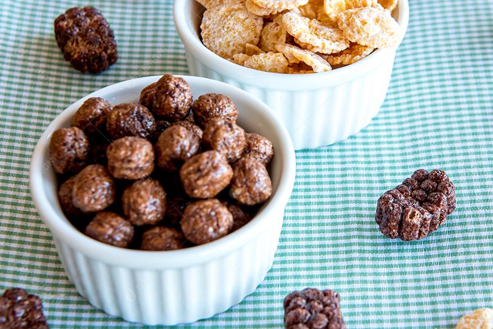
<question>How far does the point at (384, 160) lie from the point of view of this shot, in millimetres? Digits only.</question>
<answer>383</answer>
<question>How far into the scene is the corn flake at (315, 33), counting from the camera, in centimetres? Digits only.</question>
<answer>36.1</answer>
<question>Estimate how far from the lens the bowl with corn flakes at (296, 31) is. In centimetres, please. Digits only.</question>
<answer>35.5</answer>
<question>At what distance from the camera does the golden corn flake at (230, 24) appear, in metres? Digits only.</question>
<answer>0.368</answer>
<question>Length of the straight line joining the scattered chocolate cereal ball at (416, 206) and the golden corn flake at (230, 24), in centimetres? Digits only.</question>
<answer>8.9</answer>
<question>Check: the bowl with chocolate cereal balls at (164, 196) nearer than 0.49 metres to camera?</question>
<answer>Yes.</answer>
